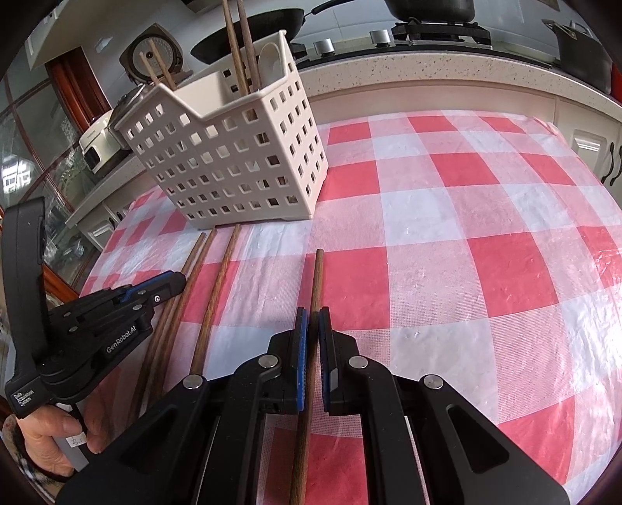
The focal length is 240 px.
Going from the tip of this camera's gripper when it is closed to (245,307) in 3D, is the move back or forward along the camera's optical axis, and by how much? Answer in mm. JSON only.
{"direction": "forward", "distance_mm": 30}

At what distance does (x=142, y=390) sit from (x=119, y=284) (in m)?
0.180

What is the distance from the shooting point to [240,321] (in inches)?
6.00

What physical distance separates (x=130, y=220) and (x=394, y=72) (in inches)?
21.02

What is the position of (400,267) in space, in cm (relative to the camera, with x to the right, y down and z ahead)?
(5.5, 0.6, 14.2)

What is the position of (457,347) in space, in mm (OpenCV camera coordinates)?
(74, 46, 100)

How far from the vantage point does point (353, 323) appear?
129 millimetres

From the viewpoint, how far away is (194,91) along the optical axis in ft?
0.462

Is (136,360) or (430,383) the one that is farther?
(136,360)

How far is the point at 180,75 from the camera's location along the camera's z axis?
1.838 feet

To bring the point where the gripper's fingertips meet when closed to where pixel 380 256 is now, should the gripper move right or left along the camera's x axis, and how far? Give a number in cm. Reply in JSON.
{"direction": "right", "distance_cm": 4.3}

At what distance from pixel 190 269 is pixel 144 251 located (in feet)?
0.436

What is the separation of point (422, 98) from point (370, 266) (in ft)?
0.949

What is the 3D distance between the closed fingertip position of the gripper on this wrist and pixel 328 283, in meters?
0.031

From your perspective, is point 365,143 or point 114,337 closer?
point 114,337

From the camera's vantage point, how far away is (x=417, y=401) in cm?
6.2

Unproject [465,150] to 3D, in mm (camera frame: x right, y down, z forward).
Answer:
(162, -113, 198)

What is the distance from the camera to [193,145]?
0.494 ft

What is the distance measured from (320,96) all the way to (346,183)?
0.586ft

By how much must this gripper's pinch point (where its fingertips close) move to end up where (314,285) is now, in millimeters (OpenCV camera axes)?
(0, -19, 21)

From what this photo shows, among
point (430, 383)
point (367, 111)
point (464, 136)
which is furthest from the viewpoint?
point (367, 111)

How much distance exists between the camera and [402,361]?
10.7 cm

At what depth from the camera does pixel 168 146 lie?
15.5 centimetres

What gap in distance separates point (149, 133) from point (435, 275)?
0.237m

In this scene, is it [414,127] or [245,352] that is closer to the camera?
[245,352]

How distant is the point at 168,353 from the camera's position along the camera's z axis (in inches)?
5.98

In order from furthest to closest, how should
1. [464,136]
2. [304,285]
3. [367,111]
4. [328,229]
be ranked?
[367,111] > [464,136] > [328,229] > [304,285]
